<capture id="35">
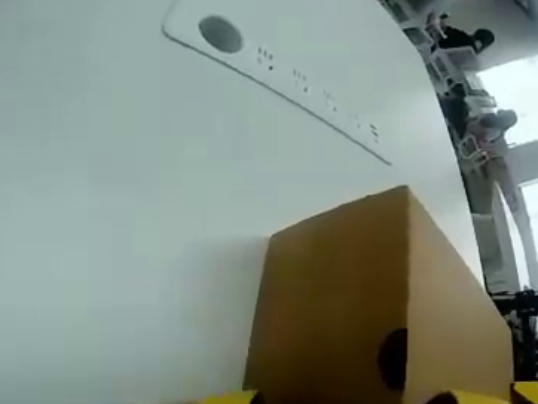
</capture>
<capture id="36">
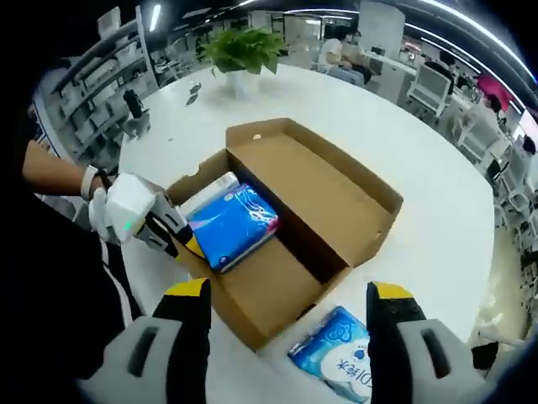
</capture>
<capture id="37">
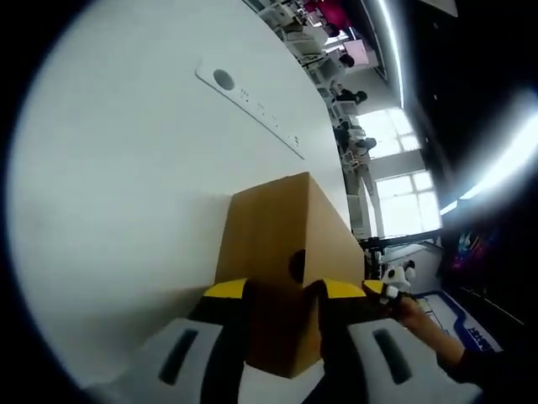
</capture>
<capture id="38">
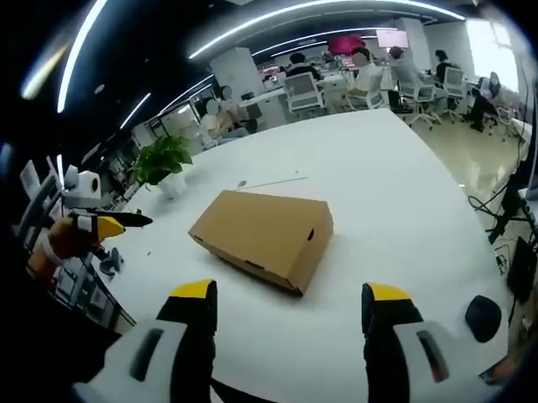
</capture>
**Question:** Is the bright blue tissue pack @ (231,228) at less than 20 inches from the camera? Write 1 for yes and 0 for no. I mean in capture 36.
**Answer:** 1

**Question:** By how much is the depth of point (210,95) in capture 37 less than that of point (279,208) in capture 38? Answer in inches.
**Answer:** 6.8 inches

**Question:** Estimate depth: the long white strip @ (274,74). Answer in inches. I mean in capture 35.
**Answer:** 9.2 inches

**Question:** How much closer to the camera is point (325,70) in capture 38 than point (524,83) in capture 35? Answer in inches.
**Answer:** 21.1 inches

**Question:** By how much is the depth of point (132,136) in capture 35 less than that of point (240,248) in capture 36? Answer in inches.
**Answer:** 4.7 inches

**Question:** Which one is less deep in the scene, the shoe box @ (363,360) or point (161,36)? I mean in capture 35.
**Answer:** The shoe box @ (363,360)

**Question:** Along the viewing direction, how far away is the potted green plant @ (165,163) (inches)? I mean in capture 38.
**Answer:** 29.3 inches

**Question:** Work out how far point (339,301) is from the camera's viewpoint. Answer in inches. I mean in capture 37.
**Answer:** 3.3 inches

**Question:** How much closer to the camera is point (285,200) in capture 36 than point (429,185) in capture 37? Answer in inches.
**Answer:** 138.1 inches

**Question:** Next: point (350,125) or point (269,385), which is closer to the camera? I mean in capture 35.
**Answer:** Point (269,385)

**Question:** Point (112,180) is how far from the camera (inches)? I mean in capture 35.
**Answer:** 4.9 inches

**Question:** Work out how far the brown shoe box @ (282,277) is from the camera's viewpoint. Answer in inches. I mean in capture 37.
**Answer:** 4.1 inches

